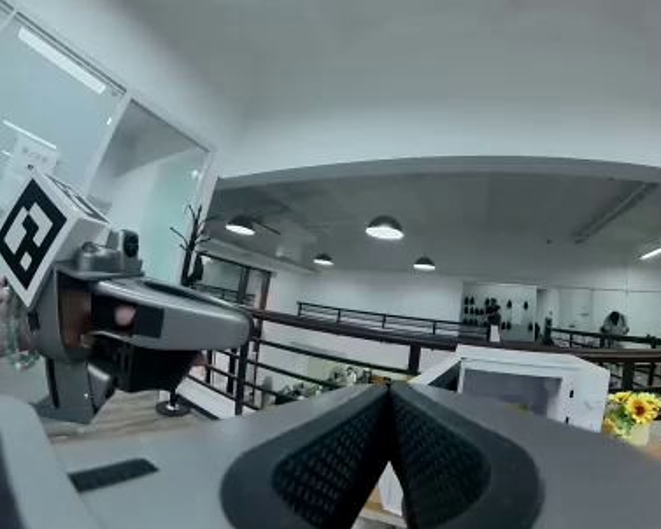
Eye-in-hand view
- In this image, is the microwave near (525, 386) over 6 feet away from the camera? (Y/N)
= N
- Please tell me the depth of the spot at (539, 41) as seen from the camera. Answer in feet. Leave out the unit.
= 4.2
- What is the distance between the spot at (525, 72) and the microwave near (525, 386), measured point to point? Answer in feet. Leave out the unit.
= 7.0
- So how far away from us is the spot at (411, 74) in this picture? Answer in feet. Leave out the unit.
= 6.0
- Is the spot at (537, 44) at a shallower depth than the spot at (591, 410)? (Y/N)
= N
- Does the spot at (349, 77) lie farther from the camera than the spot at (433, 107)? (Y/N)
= Y
